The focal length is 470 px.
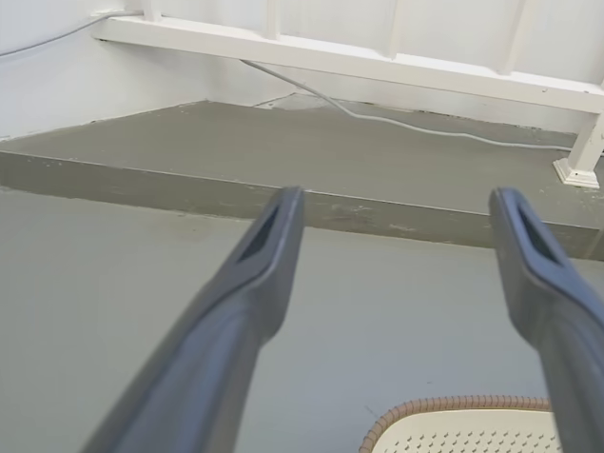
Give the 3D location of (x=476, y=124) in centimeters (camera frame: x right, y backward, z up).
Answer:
(38.2, -96.1, 22.4)

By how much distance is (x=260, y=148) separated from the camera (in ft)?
2.735

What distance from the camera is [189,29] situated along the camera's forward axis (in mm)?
737

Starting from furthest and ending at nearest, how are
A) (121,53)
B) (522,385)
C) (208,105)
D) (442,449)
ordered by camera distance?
1. (208,105)
2. (121,53)
3. (522,385)
4. (442,449)

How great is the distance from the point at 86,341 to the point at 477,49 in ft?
2.856

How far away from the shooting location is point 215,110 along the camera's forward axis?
3.035 ft

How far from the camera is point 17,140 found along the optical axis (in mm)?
805

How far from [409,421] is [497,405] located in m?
0.086

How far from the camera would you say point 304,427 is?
0.561 meters

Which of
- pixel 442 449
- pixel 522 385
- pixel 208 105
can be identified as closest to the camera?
pixel 442 449

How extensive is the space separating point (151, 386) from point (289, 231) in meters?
0.038

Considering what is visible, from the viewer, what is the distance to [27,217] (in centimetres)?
79.2

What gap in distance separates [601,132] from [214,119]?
71.3cm

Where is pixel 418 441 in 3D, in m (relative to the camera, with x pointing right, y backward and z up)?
(0.111, -0.448, -0.203)

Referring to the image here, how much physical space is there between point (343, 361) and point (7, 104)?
0.637m

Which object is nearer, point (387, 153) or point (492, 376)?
point (492, 376)

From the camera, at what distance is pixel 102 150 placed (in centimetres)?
80.2

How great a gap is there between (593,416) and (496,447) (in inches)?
18.85

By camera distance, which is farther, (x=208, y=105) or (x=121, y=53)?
(x=208, y=105)

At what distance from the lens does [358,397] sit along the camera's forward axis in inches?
23.10

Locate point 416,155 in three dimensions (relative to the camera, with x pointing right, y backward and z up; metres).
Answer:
(0.215, -0.849, 0.134)

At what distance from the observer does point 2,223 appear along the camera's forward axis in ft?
2.565

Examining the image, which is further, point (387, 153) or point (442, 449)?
point (387, 153)
